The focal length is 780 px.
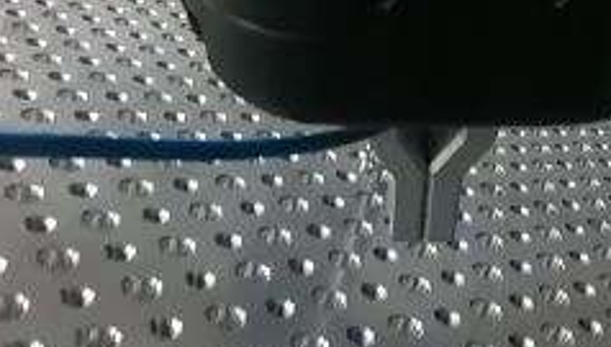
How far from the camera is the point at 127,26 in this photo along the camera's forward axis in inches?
12.79

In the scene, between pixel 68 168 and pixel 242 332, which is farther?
pixel 68 168

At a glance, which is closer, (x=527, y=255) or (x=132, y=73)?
(x=527, y=255)

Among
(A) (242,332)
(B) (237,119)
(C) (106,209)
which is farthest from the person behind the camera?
(B) (237,119)

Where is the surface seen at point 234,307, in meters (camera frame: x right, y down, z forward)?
(-0.016, 0.030, 0.179)

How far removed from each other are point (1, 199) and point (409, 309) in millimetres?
103

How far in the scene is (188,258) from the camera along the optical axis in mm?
192

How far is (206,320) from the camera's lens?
0.566 ft

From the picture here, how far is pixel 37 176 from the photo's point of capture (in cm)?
20.7

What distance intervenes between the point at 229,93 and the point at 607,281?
0.147 meters

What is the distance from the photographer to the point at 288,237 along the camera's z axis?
0.694ft

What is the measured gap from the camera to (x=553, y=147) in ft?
1.087

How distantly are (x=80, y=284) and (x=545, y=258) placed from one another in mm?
141

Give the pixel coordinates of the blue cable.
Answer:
[70,145]

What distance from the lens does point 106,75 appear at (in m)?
0.277

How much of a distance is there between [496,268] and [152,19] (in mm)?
193

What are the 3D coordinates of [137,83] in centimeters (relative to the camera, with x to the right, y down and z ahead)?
(-5.8, -3.1, 27.7)

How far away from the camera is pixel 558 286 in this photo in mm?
224
